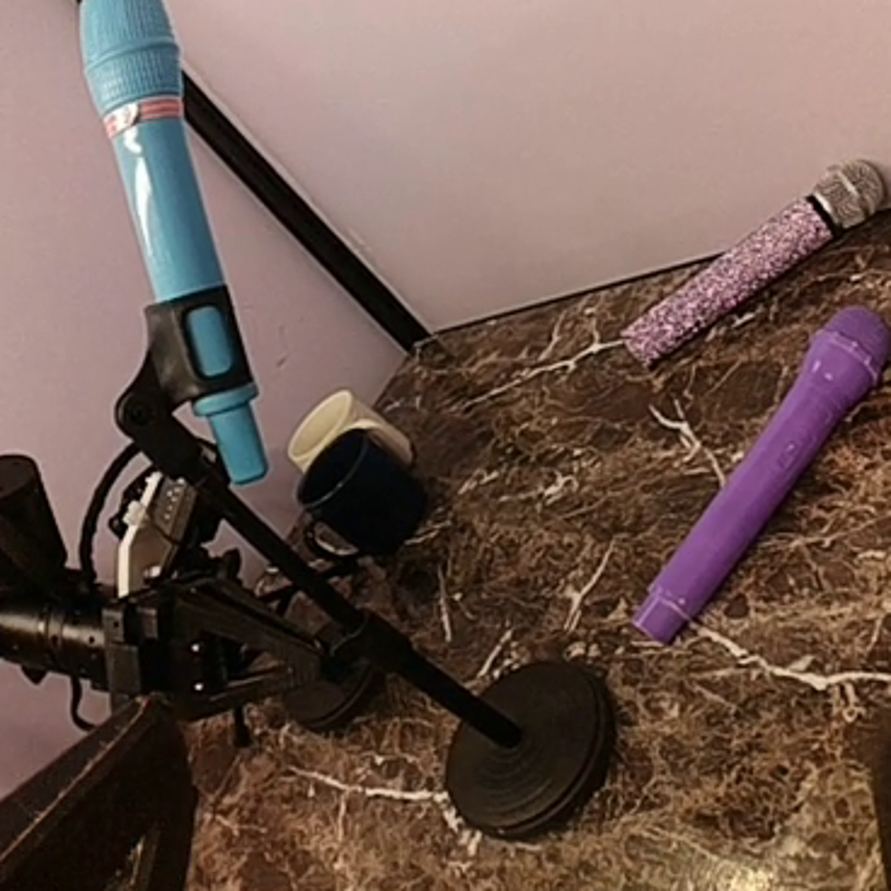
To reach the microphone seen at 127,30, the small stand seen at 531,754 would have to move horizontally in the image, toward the left.
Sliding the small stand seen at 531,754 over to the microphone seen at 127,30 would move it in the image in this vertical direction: up.
